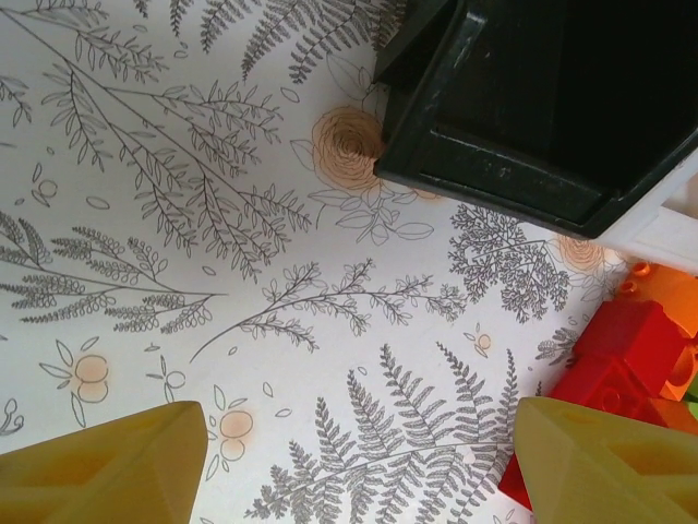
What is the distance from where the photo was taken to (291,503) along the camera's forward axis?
0.178 metres

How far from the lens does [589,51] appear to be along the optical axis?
215mm

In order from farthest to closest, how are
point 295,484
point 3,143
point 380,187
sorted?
1. point 380,187
2. point 295,484
3. point 3,143

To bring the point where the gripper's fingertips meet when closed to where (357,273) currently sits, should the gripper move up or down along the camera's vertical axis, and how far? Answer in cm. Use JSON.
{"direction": "up", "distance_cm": 2.9}

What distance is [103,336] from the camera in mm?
157

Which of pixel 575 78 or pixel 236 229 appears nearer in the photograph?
pixel 236 229

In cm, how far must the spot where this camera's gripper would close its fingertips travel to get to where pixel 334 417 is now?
10.0

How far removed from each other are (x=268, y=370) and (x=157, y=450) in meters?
0.105

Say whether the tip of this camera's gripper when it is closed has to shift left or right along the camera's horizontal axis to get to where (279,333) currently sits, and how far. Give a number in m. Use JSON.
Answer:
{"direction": "left", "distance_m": 0.033}

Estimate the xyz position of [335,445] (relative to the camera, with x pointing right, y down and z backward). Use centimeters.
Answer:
(-0.8, 8.1, -18.6)

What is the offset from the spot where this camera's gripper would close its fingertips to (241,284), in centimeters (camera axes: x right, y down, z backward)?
(-4.8, -2.5, -8.2)

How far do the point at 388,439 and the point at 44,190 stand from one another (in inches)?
6.81

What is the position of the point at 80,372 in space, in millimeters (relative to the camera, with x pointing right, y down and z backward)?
(-99, 40, -153)

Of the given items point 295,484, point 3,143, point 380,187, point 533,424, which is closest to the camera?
point 533,424

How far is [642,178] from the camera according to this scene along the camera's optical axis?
7.08 inches

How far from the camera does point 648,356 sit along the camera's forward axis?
215 mm

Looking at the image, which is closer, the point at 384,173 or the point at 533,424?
the point at 533,424

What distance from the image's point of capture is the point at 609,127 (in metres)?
0.196

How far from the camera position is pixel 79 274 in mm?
155

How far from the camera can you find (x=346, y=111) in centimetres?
19.6

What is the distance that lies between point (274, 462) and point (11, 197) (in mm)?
141

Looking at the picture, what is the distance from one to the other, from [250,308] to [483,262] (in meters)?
0.120

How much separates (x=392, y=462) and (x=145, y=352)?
118 mm

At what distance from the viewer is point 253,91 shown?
7.14 inches

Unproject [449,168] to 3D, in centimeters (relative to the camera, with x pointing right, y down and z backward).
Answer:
(3.9, -3.8, -17.1)

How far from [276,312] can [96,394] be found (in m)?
0.072
